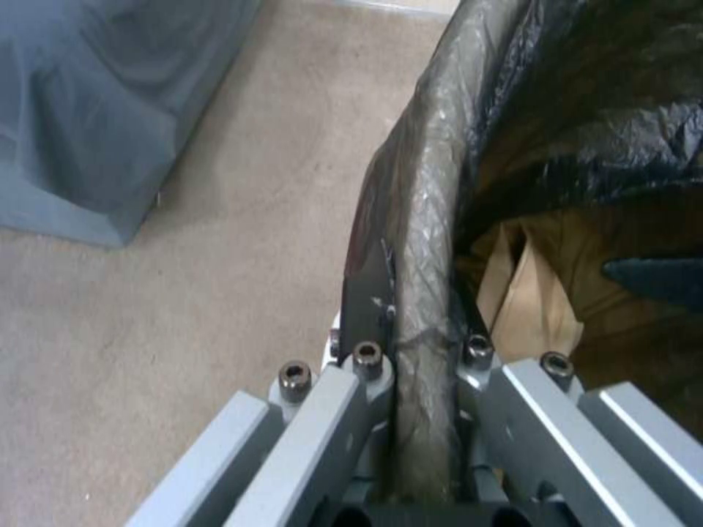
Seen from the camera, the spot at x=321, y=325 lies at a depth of 56.6 centimeters.
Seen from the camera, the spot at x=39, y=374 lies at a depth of 51.3 centimeters.
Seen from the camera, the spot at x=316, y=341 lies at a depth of 55.2 centimeters.
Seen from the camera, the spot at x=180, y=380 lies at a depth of 51.6 centimeters.
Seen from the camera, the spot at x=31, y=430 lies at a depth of 47.7 centimeters.
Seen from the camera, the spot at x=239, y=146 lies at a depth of 75.9 centimeters.
